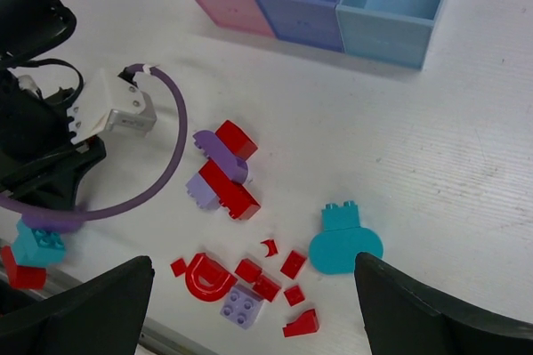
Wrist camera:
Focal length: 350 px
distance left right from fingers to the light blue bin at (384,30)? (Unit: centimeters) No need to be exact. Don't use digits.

Ten centimetres right

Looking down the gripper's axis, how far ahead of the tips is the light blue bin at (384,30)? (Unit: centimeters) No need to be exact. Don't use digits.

Twenty-one centimetres

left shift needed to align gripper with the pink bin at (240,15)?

Yes

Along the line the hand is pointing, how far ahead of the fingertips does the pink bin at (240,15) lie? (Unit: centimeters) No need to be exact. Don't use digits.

Twenty-nine centimetres

